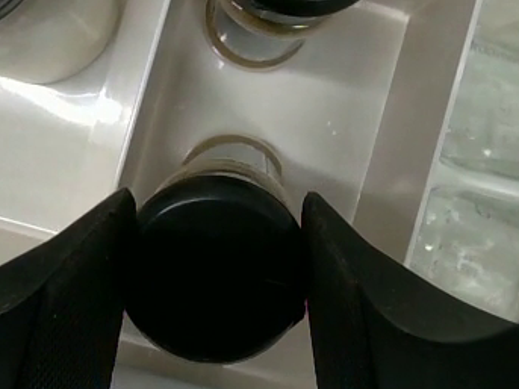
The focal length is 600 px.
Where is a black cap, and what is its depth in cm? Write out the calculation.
Location: (215, 276)
Opposite edges: (215, 176), (215, 362)
Size in the image = 362 − 176 = 186 px
True size ≈ 3.8 cm
Distance = focal length × true size / size in the image = 600 × 3.8 / 186 = 12.3 cm
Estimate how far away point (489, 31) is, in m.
0.22
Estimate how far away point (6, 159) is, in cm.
22.7
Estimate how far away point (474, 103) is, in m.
0.24
